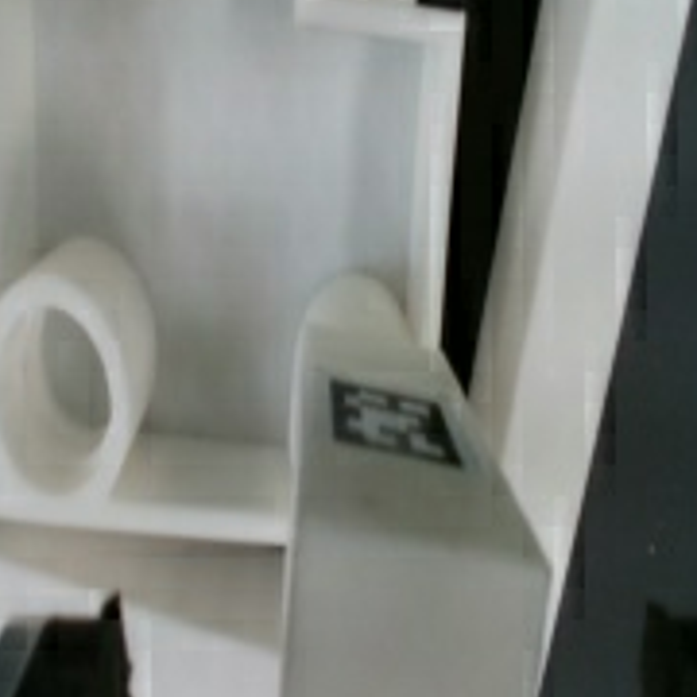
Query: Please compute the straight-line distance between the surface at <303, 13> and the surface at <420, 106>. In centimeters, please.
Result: 3.7 cm
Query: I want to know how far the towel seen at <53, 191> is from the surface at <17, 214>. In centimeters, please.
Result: I can't see the towel here.
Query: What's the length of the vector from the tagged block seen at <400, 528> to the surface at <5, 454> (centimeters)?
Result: 10.2 cm
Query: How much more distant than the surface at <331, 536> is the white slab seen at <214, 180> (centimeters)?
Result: 8.4 cm
